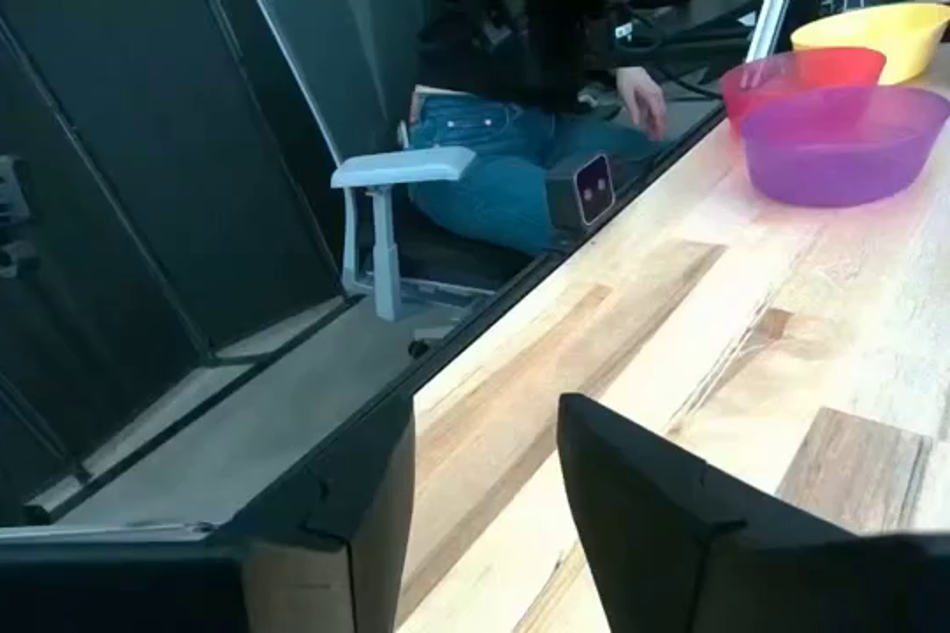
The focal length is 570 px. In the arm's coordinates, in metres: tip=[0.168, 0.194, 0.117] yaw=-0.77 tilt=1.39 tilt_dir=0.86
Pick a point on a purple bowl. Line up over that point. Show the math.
Purple bowl: pixel (803, 152)
Going straight down, the gripper lands: below the image
Gap right in the image ~ 0.205 m
Gap up in the image ~ 0.284 m
Image right, in the arm's axes = (cos(yaw), sin(yaw)) = (cos(-0.77), sin(-0.77)) = (0.718, -0.696)
Image up, in the arm's axes = (-sin(yaw), cos(yaw)) = (0.696, 0.718)
Move = gap right * image right + gap up * image up = 0.205 * (0.718, -0.696) + 0.284 * (0.696, 0.718) = (0.345, 0.061) m
Target = tip + move = (0.168, 0.194) + (0.345, 0.061) = (0.513, 0.255) m
Distance to move = sqrt(0.345**2 + 0.061**2) = 0.350 m
Lined up before moving (within 0.02 m)? 0.350 >= 0.02, so no
